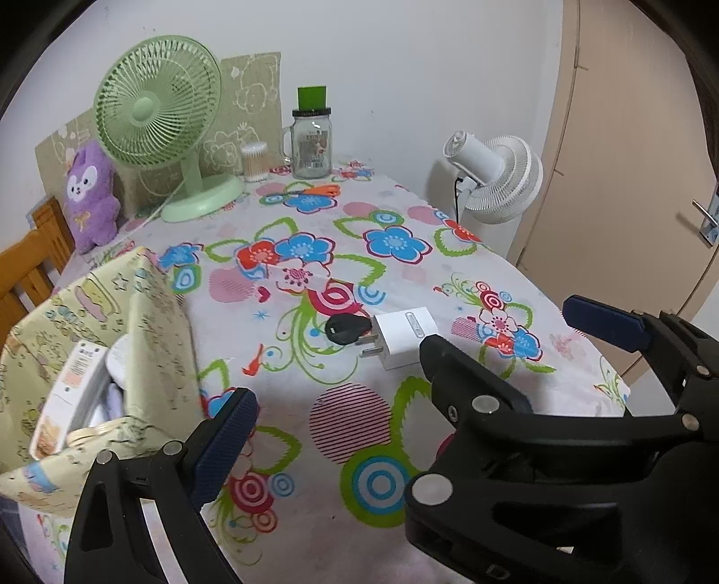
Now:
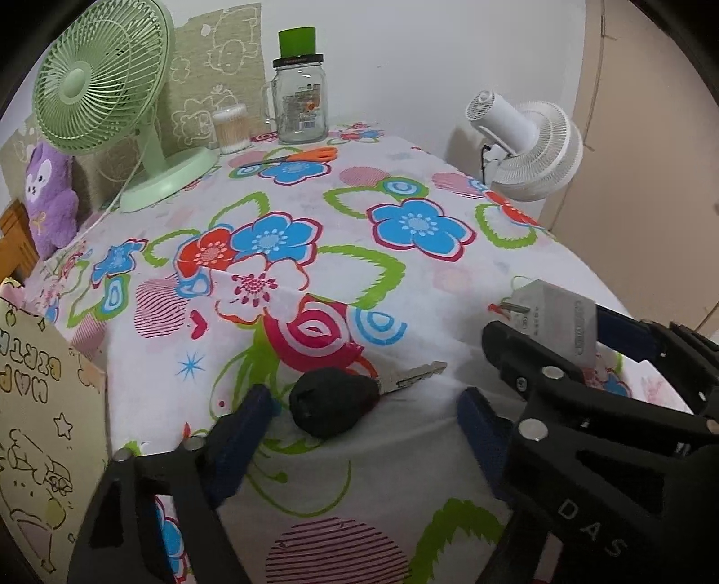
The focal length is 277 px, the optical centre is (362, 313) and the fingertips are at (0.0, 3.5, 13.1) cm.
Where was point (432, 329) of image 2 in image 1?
[401, 297]
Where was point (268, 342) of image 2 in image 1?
[310, 302]
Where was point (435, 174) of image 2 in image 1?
[410, 208]
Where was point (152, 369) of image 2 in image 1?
[232, 319]
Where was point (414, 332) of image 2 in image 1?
[390, 298]
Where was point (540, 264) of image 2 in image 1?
[474, 265]
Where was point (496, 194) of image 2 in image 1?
[454, 221]
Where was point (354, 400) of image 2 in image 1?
[359, 327]
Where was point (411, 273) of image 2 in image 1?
[389, 270]
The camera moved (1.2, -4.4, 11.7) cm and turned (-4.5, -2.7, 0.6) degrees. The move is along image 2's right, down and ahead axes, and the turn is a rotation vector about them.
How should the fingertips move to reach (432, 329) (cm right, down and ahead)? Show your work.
In image 1: (401, 297)
Lens distortion: small
Without the rotation = (401, 297) rotated by (4.5, 2.7, -0.6) degrees = (414, 274)
Disparity in y = 274 - 329 = -55 px
Pixels from centre = 274 - 313 = -39 px
Depth = (focal length * move down - pixels from centre * move ahead) / disparity = (277 * (-4.4) - (-39) * 11.7) / (-55) = (-1218.8 - (-456.3)) / (-55) = -762.5 / (-55) = 13.9 cm
Right of the camera = (x - centre x) * depth / focal length = (432 - 362) * 13.9 / 277 = 3.5 cm
Down from the camera = (y - centre y) * depth / focal length = (329 - 313) * 13.9 / 277 = 0.8 cm
Offset = (right, down, depth) - fingertips = (3.5, 0.8, 13.9) - (0.0, 3.5, 13.1) = (3.5, -2.7, 0.8) cm
Between the fingers? no
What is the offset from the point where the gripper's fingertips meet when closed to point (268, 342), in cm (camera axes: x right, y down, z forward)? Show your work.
In image 1: (310, 302)
Lens distortion: small
Without the rotation = (310, 302) rotated by (4.5, 2.7, -0.6) degrees = (323, 281)
Disparity in y = 281 - 342 = -61 px
Pixels from centre = 281 - 313 = -32 px
Depth = (focal length * move down - pixels from centre * move ahead) / disparity = (277 * (-4.4) - (-32) * 11.7) / (-61) = (-1218.8 - (-374.4)) / (-61) = -844.4 / (-61) = 13.8 cm
Right of the camera ≈ -4.9 cm
Down from the camera ≈ 1.5 cm
Offset = (right, down, depth) - fingertips = (-4.9, 1.5, 13.8) - (0.0, 3.5, 13.1) = (-4.9, -2.0, 0.7) cm
Between the fingers? maybe
